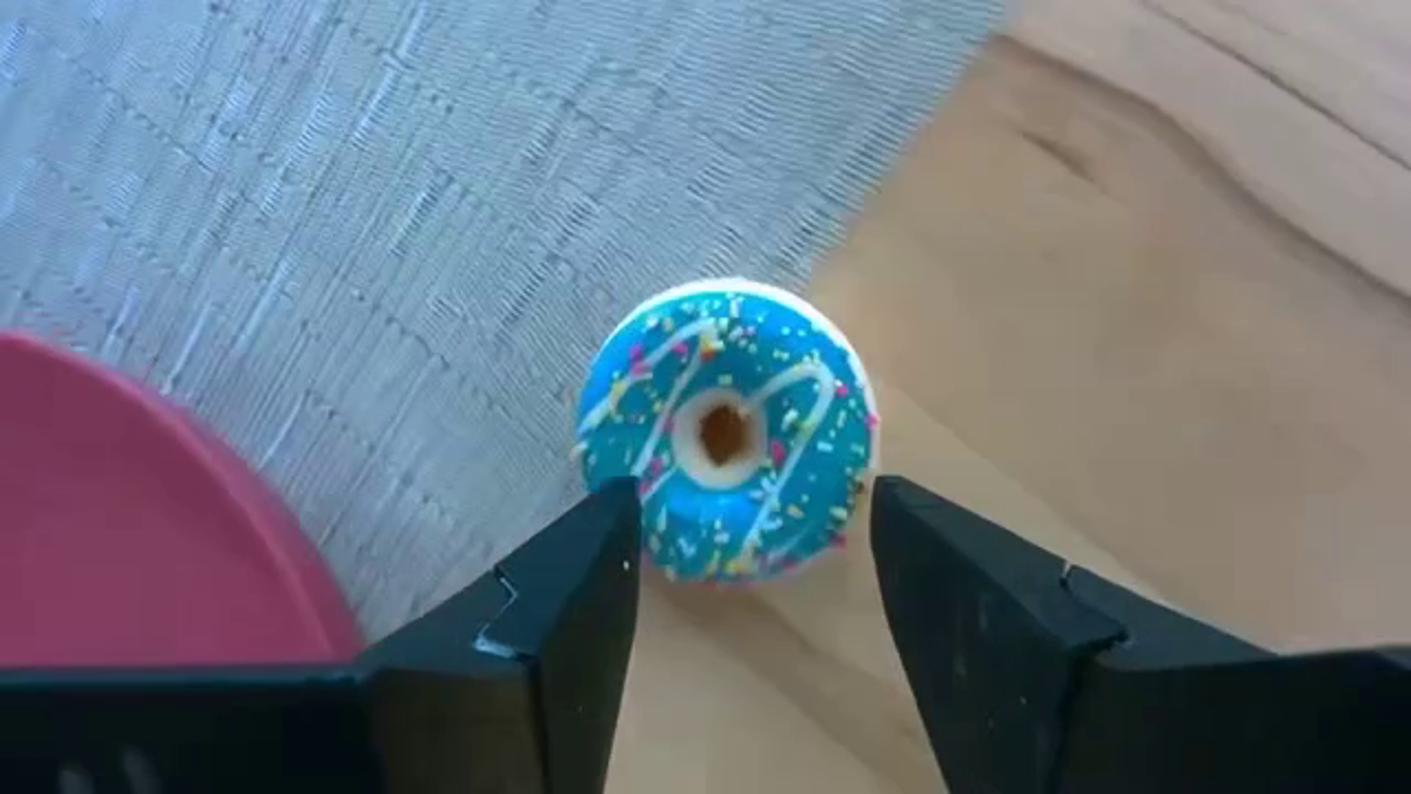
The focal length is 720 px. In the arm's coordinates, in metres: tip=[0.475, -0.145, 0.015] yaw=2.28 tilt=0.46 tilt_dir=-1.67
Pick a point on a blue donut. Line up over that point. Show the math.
Blue donut: pixel (728, 459)
Spot straight below the gripper: (772, 520)
Gap right in the picture ≈ -0.008 m
Gap up in the picture ≈ 0.009 m
Picture right, in the arm's axes = (cos(yaw), sin(yaw)) = (cos(2.28), sin(2.28)) = (-0.651, 0.759)
Picture up, in the arm's axes = (-sin(yaw), cos(yaw)) = (-0.759, -0.651)
Move = gap right × picture right + gap up × picture up = -0.008 × (-0.651, 0.759) + 0.009 × (-0.759, -0.651) = (-0.002, -0.012) m
New position = tip + move = (0.475, -0.145) + (-0.002, -0.012) = (0.473, -0.157) m
Distance to move = √((-0.002)² + (-0.012)²) = 0.012 m
Lined up before the move (within 0.02 m)? 0.012 < 0.02, so yes
